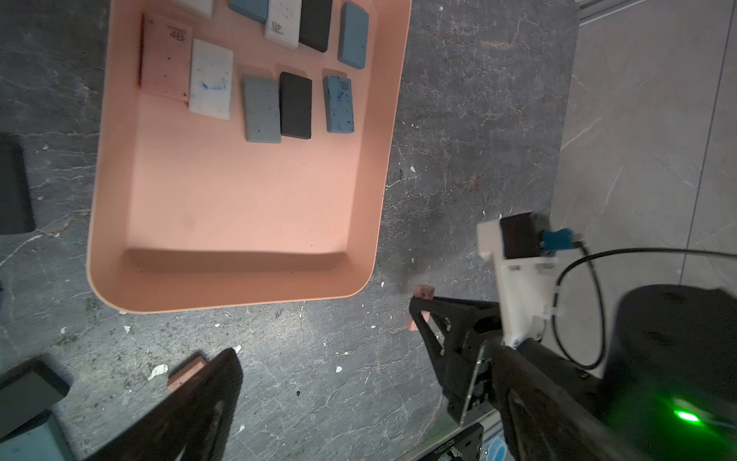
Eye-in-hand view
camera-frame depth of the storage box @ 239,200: 20 centimetres
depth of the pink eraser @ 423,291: 27 centimetres
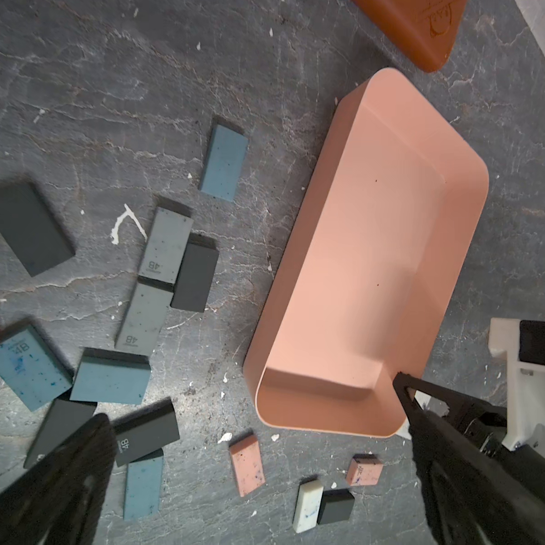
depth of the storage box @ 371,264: 30 centimetres
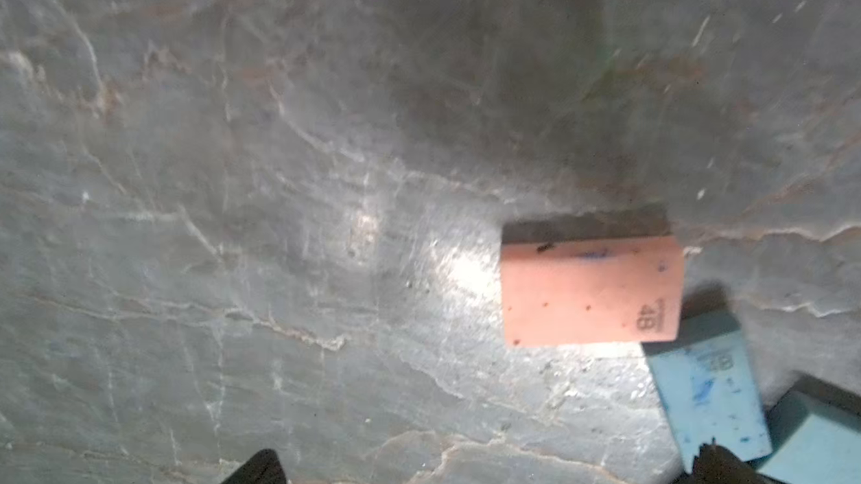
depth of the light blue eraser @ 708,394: 12 centimetres
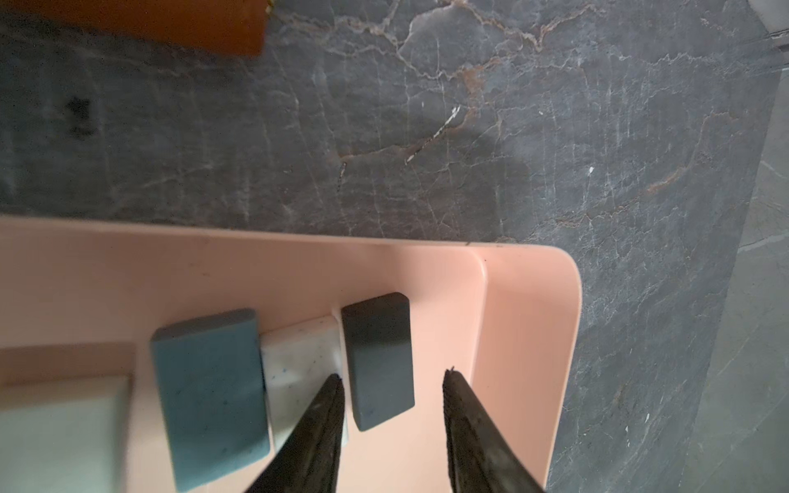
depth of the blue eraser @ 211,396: 7 centimetres
